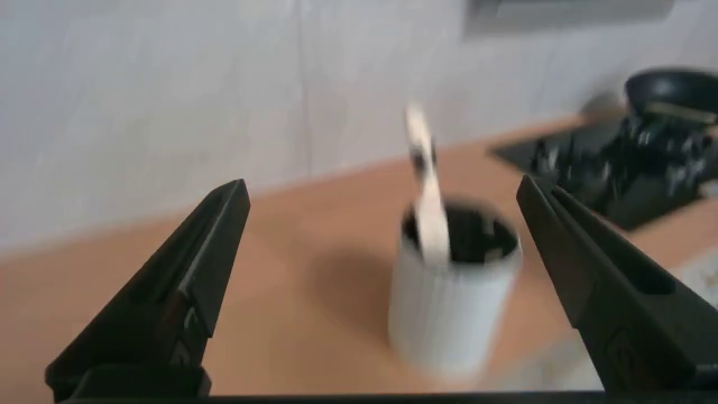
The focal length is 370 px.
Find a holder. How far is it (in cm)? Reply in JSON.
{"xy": [454, 297], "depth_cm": 41.9}
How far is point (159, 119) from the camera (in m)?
0.684
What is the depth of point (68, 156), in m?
0.647
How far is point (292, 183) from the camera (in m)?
0.851
